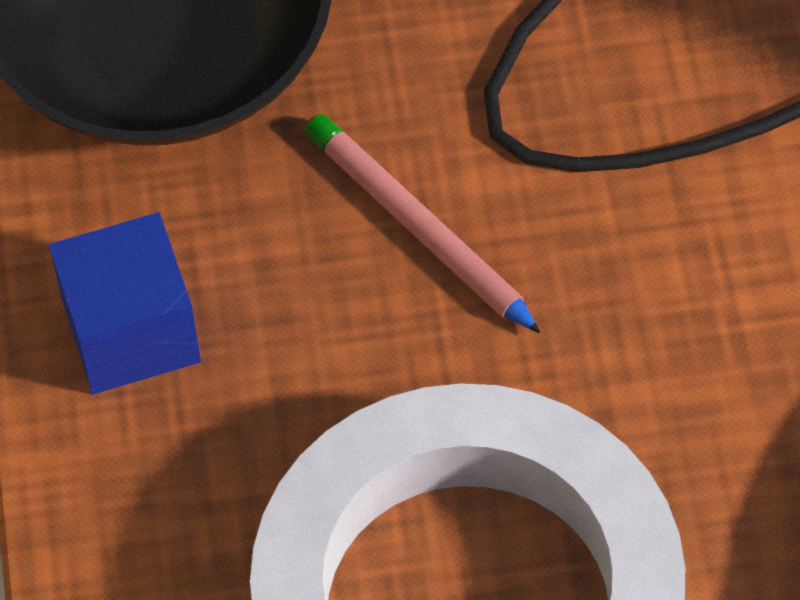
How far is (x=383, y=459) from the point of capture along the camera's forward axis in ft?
2.738

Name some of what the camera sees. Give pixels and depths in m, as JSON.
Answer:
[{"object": "pen", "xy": [419, 221], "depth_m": 0.891}]

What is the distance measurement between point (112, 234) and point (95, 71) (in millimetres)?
80

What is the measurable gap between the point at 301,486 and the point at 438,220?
4.00 inches

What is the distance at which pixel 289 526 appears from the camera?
2.707 ft

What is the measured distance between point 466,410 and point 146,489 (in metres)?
0.092

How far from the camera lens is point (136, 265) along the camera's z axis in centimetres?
85.7

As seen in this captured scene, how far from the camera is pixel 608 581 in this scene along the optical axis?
2.728ft

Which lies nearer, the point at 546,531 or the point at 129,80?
the point at 546,531

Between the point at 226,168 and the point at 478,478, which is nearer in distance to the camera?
the point at 478,478

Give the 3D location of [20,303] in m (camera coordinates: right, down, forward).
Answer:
(-0.108, 0.001, 0.889)

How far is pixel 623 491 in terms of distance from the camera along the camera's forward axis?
0.828 m

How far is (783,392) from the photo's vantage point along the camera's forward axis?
86.9 centimetres

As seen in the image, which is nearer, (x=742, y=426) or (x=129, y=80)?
(x=742, y=426)

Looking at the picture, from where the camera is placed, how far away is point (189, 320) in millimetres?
857

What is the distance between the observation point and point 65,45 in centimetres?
92.8

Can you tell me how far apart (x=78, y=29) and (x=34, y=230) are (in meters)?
0.069

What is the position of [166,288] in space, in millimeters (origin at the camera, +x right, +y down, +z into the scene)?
(-64, -3, 854)
